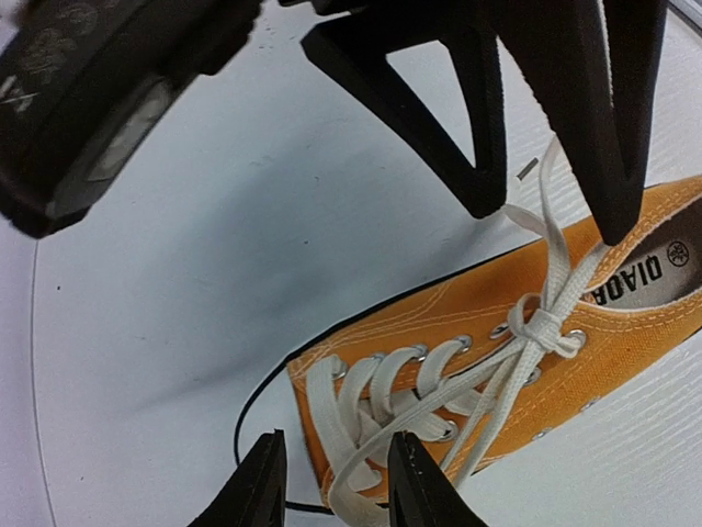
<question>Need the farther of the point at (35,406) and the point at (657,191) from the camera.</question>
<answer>The point at (35,406).</answer>
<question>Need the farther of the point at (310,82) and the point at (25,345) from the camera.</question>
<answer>The point at (25,345).</answer>
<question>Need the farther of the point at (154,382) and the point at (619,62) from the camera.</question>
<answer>The point at (154,382).</answer>
